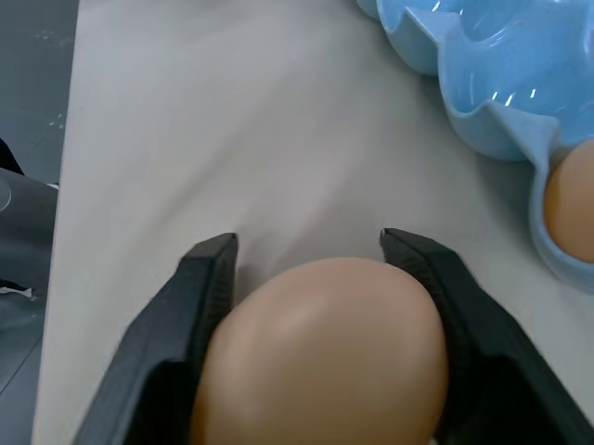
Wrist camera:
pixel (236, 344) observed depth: 6.3 cm.
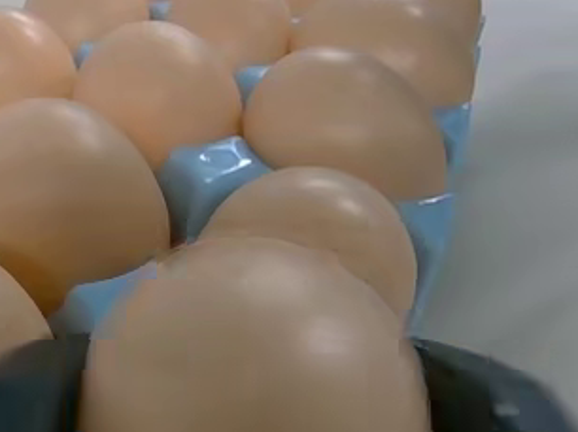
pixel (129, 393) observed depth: 7.4 cm.
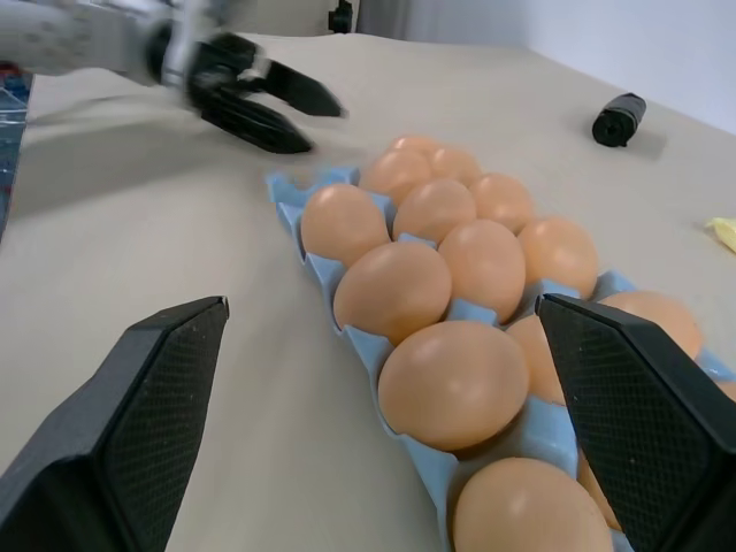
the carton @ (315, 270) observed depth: 19.7 cm.
